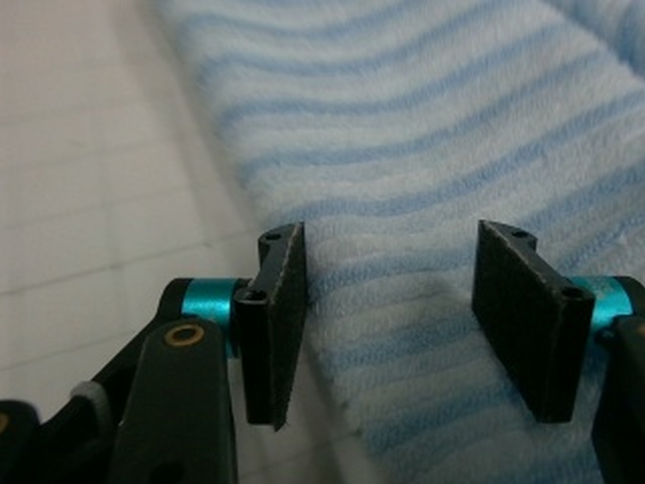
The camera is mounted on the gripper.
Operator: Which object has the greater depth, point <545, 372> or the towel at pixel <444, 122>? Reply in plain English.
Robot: Comparing how far point <545, 372> and the towel at pixel <444, 122> are from the camera, the farther is the towel at pixel <444, 122>.
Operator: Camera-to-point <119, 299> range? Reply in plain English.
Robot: The image puts point <119, 299> at a depth of 116 millimeters.
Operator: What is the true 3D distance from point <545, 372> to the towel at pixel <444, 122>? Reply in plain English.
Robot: A straight line from point <545, 372> to the towel at pixel <444, 122> would be 103 millimeters long.
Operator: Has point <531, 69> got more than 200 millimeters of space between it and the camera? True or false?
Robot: false
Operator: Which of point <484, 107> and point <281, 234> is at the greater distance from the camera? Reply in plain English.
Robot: Of the pair point <484, 107> and point <281, 234>, the one farther out is point <484, 107>.
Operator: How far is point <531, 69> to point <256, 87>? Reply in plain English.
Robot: Measured point to point, point <531, 69> and point <256, 87> are 103 millimeters apart.
